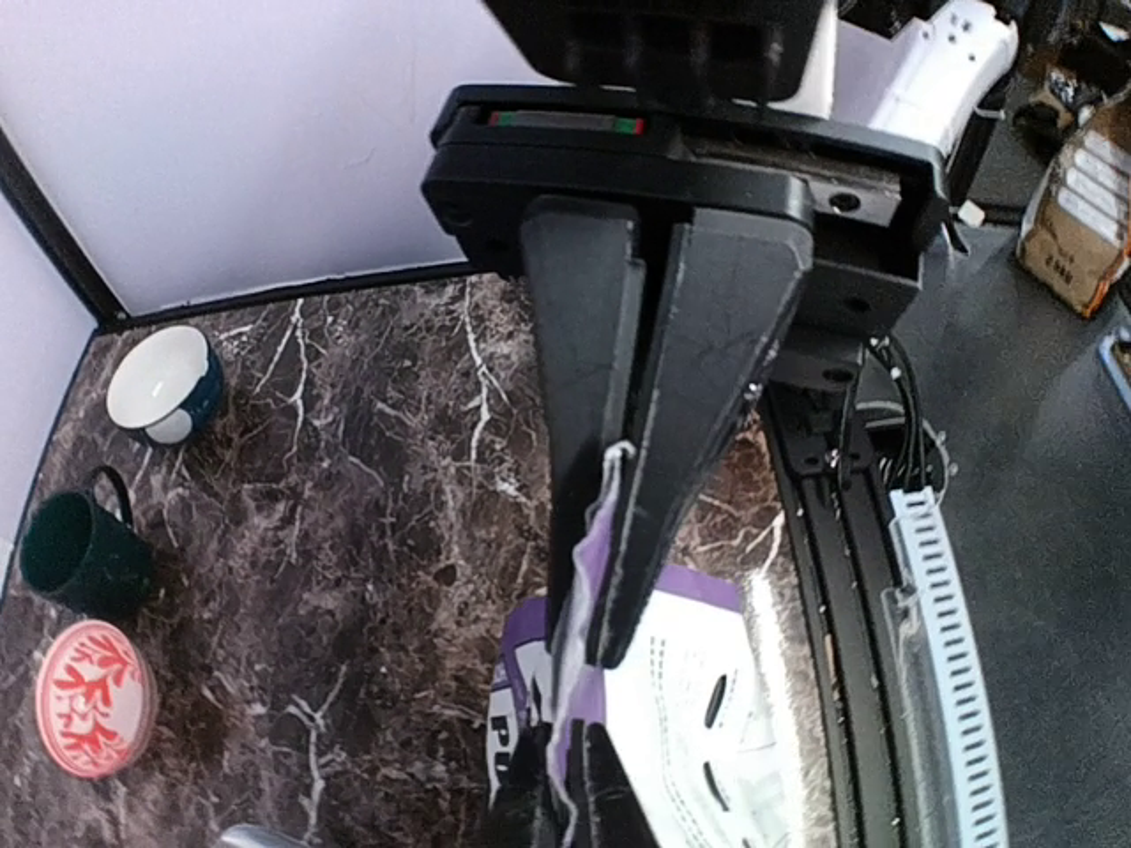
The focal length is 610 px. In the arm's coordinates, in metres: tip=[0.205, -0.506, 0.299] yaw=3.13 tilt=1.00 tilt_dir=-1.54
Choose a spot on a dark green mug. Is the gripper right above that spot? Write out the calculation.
Dark green mug: at (108, 578)
Spot straight below the gripper: (593, 771)
Error right in the image ≈ -0.349 m
Error up in the image ≈ 0.100 m
Image right, in the arm's axes = (cos(yaw), sin(yaw)) = (cos(3.13), sin(3.13)) = (-1.000, 0.012)
Image up, in the arm's axes = (-sin(yaw), cos(yaw)) = (-0.012, -1.000)
Move = error right × image right + error up × image up = -0.349 × (-1.000, 0.012) + 0.100 × (-0.012, -1.000) = (0.348, -0.104) m
Goal = tip + move = (0.205, -0.506) + (0.348, -0.104) = (0.553, -0.610) m
Distance to move = √(0.348² + (-0.104)²) = 0.363 m
Lined up (within 0.02 m)? 0.363 ≥ 0.02, so no
